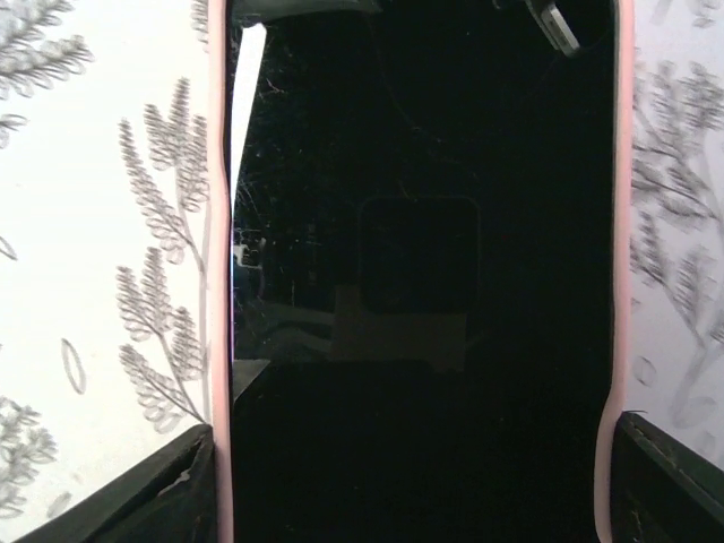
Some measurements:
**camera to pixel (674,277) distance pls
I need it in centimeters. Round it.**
Pixel (674,277) sits about 11cm away.

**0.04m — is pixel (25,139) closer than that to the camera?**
No.

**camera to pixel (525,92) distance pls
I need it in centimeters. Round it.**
Roughly 9cm.

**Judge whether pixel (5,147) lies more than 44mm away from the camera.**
Yes.

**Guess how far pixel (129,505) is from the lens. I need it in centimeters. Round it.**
I'd say 7cm.

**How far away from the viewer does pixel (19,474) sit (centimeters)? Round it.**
Pixel (19,474) sits about 10cm away.

